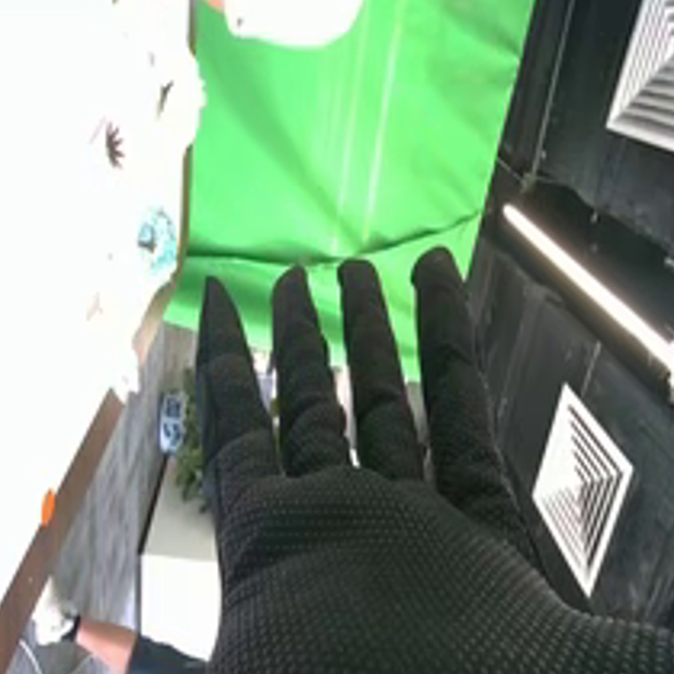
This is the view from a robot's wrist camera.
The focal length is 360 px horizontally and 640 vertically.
(1) Tell me: pixel 248,120 or pixel 579,207, which is nearer the camera? Answer in JSON.
Solution: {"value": "pixel 248,120"}
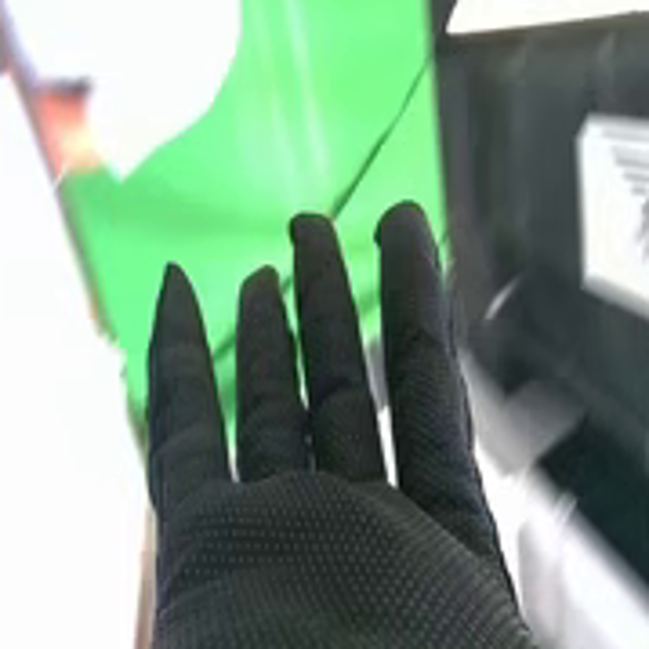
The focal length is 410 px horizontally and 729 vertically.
(2) Tell me: pixel 306,70 or pixel 563,52, which is nearer the camera? Answer in JSON.
Solution: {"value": "pixel 306,70"}
